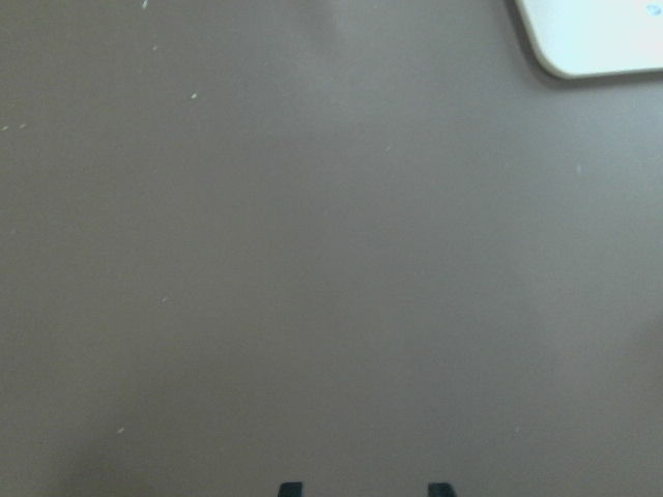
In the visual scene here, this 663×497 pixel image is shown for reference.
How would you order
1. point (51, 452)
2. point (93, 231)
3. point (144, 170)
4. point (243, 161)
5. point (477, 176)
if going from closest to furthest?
point (51, 452), point (93, 231), point (144, 170), point (243, 161), point (477, 176)

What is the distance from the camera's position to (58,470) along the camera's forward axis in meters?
0.271

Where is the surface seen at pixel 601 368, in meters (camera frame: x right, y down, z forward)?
(0.229, 0.099, 0.409)

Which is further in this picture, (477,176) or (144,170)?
(477,176)

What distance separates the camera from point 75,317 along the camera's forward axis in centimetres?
29.3

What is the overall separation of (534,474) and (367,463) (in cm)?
13.6

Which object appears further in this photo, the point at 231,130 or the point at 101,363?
the point at 231,130

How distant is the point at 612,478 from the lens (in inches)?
15.12

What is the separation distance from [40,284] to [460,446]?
302 mm

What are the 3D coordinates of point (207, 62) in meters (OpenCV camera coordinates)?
(-0.094, -0.142, 0.363)

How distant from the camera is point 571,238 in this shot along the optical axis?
17.09 inches

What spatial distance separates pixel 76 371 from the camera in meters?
0.286

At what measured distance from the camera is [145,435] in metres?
0.289

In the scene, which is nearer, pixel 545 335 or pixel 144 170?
pixel 144 170

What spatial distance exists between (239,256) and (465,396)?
0.197 meters

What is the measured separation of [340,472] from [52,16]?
0.371 meters

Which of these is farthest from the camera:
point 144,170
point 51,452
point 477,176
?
point 477,176

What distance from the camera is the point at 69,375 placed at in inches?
11.20

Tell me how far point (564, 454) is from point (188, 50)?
424 millimetres

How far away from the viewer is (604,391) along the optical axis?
1.324 ft

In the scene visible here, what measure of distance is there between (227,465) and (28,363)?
0.433ft

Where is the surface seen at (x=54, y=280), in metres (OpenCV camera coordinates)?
(-0.170, 0.018, 0.294)

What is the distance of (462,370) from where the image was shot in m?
0.366
